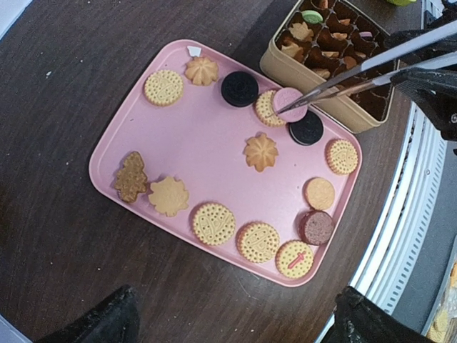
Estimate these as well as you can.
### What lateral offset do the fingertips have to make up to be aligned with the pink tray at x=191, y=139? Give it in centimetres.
5.4 centimetres to the left, more or less.

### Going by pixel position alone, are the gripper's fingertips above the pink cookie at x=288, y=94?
No.

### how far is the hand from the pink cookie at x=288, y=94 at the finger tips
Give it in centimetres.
About 25.3 centimetres straight-line.

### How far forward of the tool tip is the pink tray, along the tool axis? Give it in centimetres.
20.6 centimetres forward.

